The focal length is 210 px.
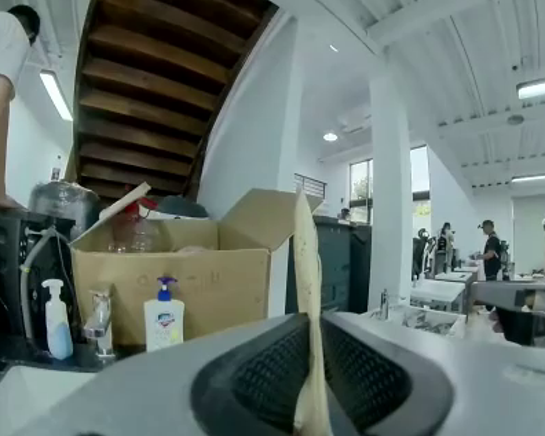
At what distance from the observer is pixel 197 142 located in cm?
202.2

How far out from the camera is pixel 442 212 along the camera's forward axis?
441.6cm

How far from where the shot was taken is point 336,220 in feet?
3.94

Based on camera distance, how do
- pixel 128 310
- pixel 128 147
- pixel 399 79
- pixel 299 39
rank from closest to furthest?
pixel 128 310 < pixel 299 39 < pixel 399 79 < pixel 128 147

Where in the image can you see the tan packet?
(307, 278)

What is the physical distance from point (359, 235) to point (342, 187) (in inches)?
218.80

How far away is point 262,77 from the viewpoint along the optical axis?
1381mm

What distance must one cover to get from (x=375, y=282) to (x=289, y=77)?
1.43 metres

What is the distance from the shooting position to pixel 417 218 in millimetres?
4471

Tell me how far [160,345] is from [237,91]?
2113 mm

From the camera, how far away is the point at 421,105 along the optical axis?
1900 millimetres

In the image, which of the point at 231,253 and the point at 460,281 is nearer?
the point at 231,253

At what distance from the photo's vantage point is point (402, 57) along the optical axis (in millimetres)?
1375

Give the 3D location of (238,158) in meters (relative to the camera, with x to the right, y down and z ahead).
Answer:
(-0.245, -0.419, 1.456)

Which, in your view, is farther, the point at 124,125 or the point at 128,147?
the point at 128,147

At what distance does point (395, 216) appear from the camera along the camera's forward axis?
1.25 meters

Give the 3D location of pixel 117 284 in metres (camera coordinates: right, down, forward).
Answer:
(-0.369, 0.154, 0.436)

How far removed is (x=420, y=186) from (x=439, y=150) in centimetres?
247.2
